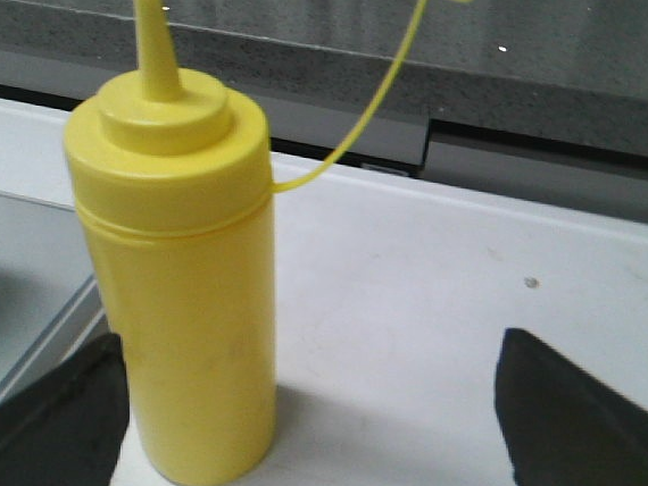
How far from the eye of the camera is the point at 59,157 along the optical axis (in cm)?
43.8

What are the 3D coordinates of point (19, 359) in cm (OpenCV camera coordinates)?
(-13.6, 5.2, 25.1)

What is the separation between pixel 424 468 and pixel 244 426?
0.089m

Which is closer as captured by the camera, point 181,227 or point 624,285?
point 181,227

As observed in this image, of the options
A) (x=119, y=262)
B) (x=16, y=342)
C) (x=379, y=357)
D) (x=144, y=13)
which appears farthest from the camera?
(x=379, y=357)

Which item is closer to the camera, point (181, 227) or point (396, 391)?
point (181, 227)

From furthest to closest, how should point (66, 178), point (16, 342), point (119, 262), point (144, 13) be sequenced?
point (66, 178) > point (16, 342) > point (119, 262) > point (144, 13)

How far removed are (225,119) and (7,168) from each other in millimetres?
338

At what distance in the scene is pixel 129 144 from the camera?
15.1 centimetres

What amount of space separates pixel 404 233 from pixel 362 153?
98mm

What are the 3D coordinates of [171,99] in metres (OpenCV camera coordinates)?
(-0.043, -0.040, 0.155)

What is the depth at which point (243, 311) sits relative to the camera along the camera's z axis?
0.614ft

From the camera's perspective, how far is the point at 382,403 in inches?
11.28

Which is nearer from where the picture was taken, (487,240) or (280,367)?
(280,367)

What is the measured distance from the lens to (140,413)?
0.719 feet

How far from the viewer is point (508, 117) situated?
0.386 m

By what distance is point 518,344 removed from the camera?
107 mm

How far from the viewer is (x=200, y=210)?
154 millimetres

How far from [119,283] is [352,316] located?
0.596 feet

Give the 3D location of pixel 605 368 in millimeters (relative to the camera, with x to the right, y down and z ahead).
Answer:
(153, 68, 314)

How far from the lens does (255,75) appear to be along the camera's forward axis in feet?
1.368

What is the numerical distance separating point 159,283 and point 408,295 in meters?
0.208

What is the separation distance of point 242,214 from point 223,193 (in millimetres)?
11
